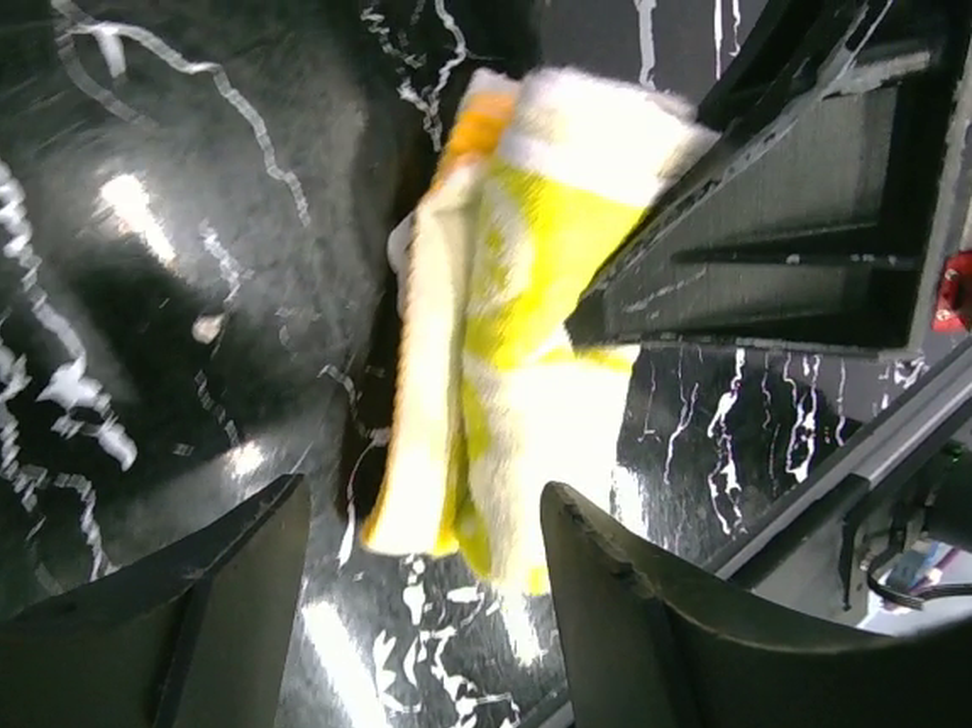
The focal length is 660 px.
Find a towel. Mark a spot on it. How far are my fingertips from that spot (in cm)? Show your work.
Where the fingertips would meet: at (424, 498), depth ≈ 14.9 cm
Towel: at (559, 156), depth ≈ 13.9 cm
Ahead = object depth - fingertip depth = 13.9 - 14.9 = -1.0 cm
Right of the fingertips ≈ 2.9 cm
Down from the fingertips ≈ -7.3 cm
Distance = sqrt(ahead^2 + right^2 + down^2) = sqrt((-1.0)^2 + 2.9^2 + (-7.3)^2) = 7.9 cm
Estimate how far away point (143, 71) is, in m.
0.13
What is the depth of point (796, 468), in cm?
33.6
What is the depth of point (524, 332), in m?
0.16
